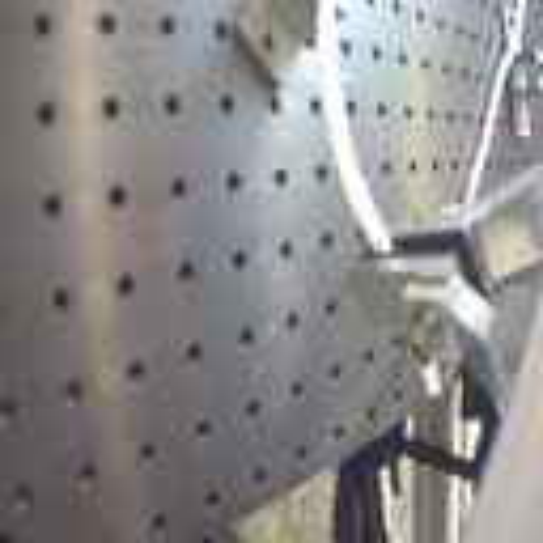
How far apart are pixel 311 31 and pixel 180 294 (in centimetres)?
11.0

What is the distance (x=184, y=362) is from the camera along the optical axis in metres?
0.171

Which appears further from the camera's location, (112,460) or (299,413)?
(299,413)

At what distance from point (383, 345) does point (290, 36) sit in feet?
0.436

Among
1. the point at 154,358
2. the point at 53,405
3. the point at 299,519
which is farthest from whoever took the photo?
the point at 299,519

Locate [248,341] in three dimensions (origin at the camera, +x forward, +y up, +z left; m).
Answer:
(0.191, -0.022, 0.012)

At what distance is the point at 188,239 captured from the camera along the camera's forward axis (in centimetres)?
17.1

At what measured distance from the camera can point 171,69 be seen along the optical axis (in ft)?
0.539

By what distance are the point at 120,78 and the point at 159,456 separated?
10.9 cm

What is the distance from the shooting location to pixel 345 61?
220mm

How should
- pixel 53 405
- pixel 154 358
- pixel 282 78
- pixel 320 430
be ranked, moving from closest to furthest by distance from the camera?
pixel 53 405
pixel 154 358
pixel 282 78
pixel 320 430

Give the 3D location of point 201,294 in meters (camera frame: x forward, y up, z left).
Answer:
(0.175, -0.006, 0.029)

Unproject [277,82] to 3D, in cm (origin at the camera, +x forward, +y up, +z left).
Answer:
(19.1, 6.4, -0.1)

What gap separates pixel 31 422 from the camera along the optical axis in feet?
0.445

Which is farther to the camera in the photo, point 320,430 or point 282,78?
point 320,430

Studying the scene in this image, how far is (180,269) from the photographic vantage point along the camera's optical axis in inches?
6.97

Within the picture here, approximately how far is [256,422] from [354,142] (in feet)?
0.380

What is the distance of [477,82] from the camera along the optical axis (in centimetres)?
30.6

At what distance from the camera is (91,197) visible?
5.81 inches

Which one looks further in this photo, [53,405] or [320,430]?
[320,430]

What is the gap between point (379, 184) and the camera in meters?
0.237

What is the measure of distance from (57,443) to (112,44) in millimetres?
111

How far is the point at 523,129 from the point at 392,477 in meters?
0.258
